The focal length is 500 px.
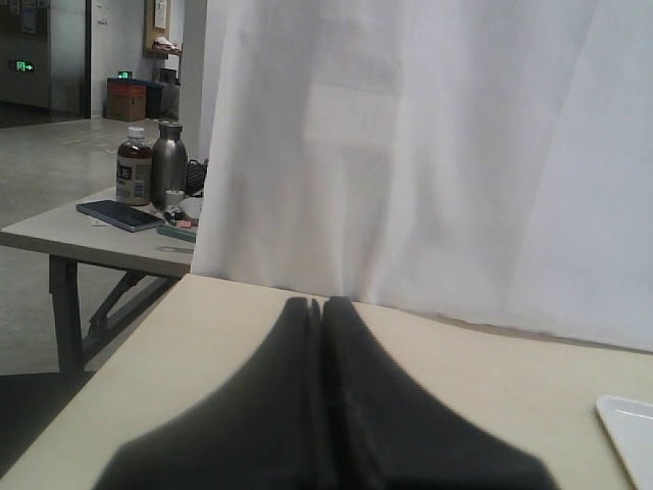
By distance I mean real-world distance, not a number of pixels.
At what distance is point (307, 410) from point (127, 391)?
0.46 meters

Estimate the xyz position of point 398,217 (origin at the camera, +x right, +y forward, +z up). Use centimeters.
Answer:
(9.6, 64.9, 0.5)

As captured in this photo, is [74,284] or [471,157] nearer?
[471,157]

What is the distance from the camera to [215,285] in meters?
0.70

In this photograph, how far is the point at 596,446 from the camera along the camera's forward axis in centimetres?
48.3

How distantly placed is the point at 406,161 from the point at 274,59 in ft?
0.69

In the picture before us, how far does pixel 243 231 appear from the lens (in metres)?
0.70

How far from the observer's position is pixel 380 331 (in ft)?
2.09

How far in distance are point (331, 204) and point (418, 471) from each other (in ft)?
2.01

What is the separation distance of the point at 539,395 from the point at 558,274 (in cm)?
17.0

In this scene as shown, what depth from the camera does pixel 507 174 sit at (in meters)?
0.62

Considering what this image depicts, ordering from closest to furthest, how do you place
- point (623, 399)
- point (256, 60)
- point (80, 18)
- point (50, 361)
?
1. point (623, 399)
2. point (256, 60)
3. point (50, 361)
4. point (80, 18)

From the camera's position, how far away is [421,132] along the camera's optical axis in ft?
2.04

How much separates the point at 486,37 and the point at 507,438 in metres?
0.43

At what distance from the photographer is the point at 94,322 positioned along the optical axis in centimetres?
99.8

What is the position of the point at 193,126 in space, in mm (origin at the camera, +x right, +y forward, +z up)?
(-687, 2645, 503)

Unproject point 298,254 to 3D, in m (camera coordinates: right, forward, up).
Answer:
(-0.036, 0.694, -0.045)

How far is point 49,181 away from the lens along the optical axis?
324.3cm

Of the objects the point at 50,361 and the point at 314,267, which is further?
the point at 50,361

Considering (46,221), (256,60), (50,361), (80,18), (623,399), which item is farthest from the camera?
(80,18)

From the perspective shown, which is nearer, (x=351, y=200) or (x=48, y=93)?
(x=351, y=200)

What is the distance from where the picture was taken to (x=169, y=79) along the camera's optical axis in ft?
16.17

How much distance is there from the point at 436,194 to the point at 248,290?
28.6 cm
